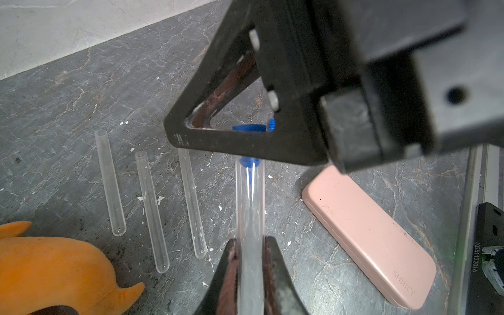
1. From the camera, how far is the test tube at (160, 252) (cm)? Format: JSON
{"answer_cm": 21}
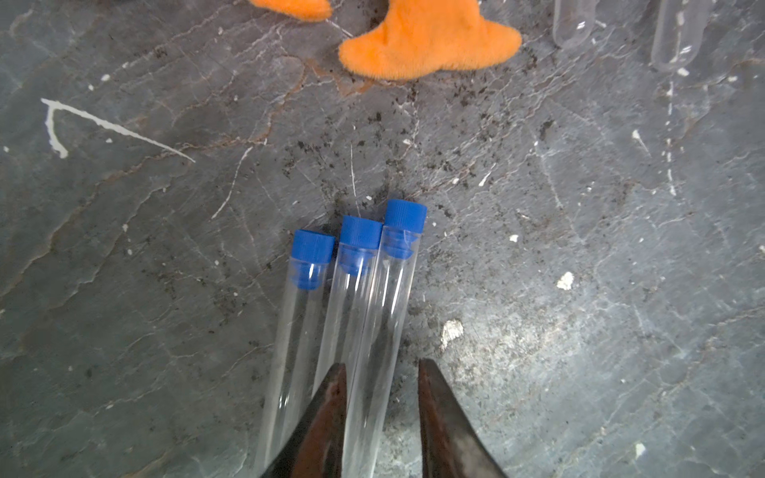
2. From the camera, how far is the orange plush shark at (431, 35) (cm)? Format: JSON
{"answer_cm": 10}
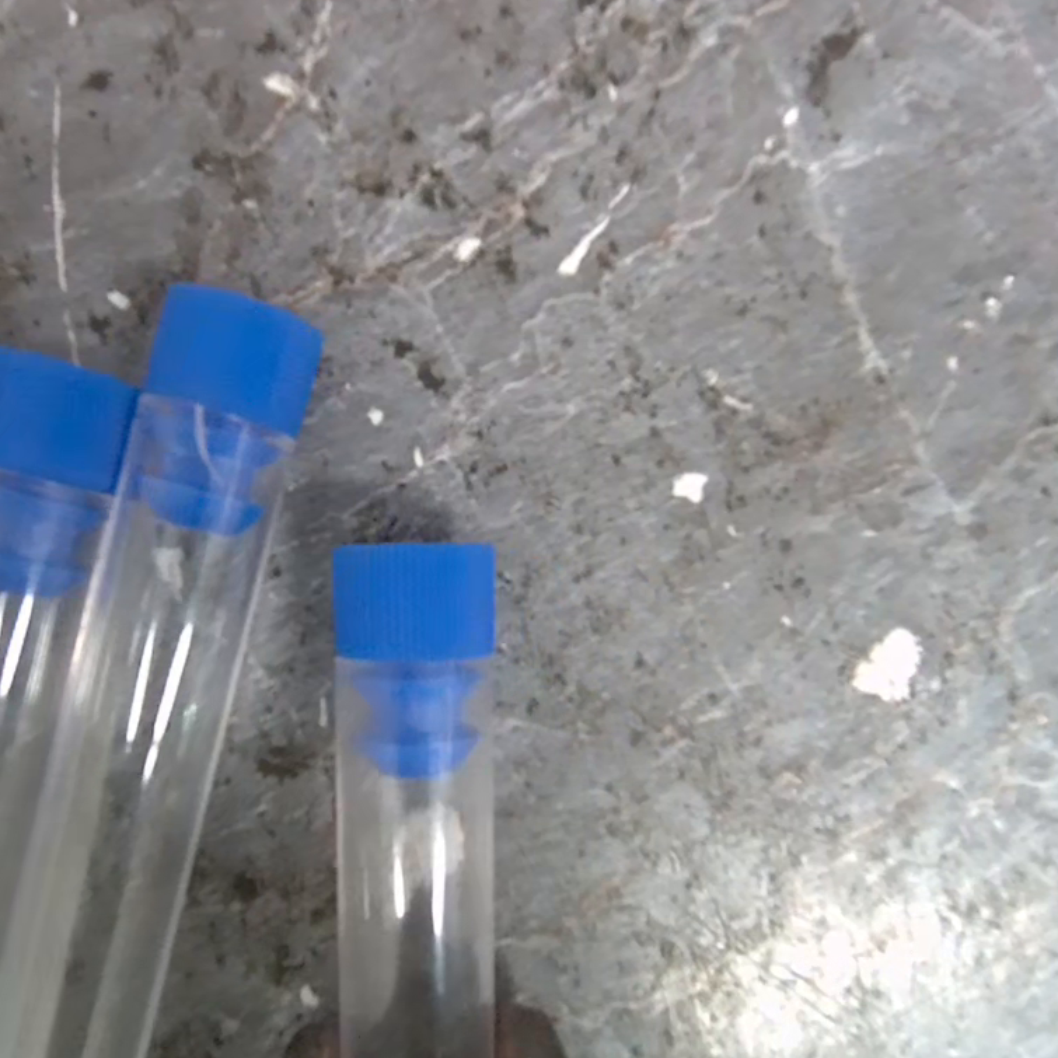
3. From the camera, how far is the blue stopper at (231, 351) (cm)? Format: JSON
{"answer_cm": 9}
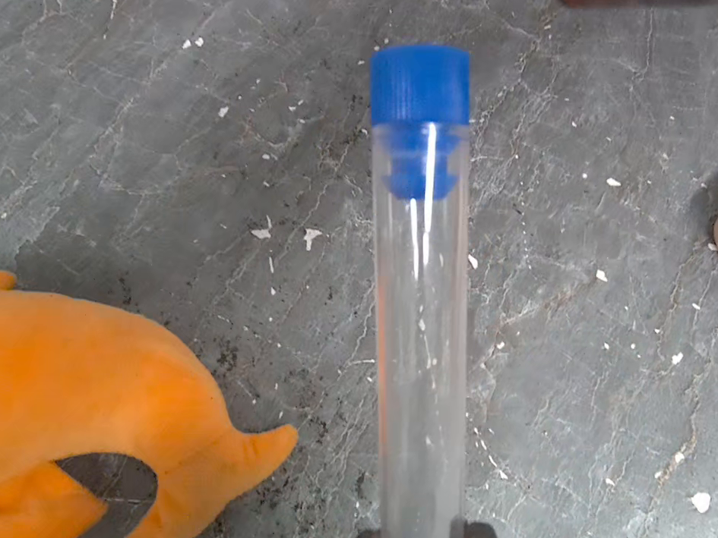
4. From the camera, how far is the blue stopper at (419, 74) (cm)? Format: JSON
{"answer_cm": 8}
